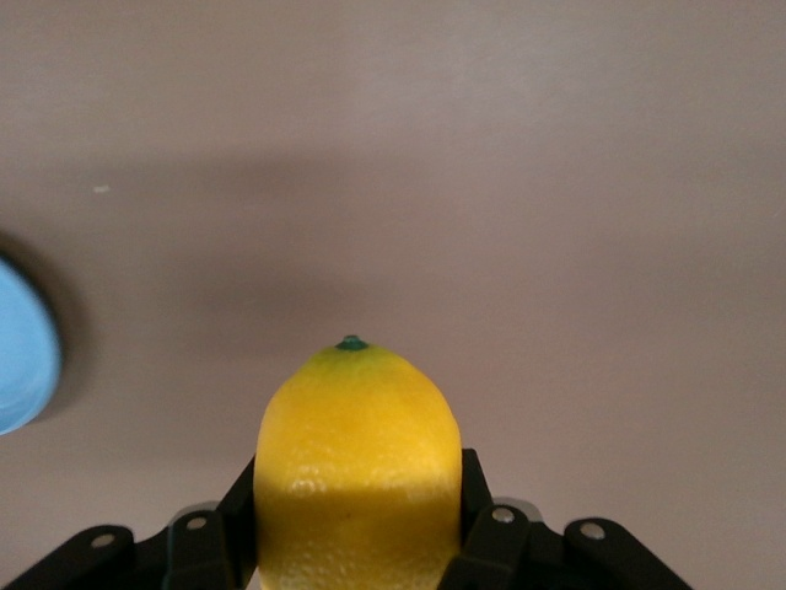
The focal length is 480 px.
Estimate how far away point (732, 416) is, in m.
0.470
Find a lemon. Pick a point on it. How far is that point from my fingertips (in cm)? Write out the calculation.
Where the fingertips would meet: at (364, 470), depth ≈ 16.4 cm
Lemon: at (359, 464), depth ≈ 11.1 cm
Ahead = object depth - fingertip depth = 11.1 - 16.4 = -5.3 cm
Right of the fingertips ≈ 0.2 cm
Down from the fingertips ≈ -2.1 cm
Straight-line distance = √(ahead² + right² + down²) = √((-5.3)² + 0.2² + (-2.1)²) = 5.7 cm
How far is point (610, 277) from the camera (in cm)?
41.4
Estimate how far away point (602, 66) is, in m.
0.354
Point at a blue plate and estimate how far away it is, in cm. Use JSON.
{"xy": [28, 332], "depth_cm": 40.0}
